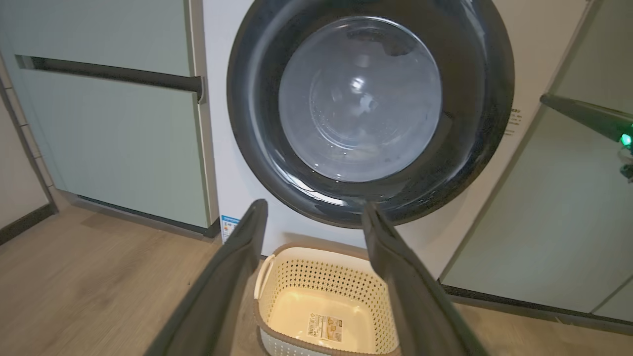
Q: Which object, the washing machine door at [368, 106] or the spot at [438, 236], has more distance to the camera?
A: The spot at [438, 236].
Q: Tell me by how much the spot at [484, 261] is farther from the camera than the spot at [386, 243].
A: Around 485 millimetres deeper.
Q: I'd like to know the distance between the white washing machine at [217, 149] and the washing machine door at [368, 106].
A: My estimate is 348 millimetres.
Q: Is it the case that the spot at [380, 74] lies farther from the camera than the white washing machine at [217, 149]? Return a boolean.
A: False
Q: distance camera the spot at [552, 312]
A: About 623 millimetres from the camera.
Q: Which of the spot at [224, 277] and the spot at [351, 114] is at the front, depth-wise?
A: Looks like the spot at [224, 277].
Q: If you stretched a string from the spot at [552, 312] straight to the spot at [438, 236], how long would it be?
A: That's roughly 443 millimetres.
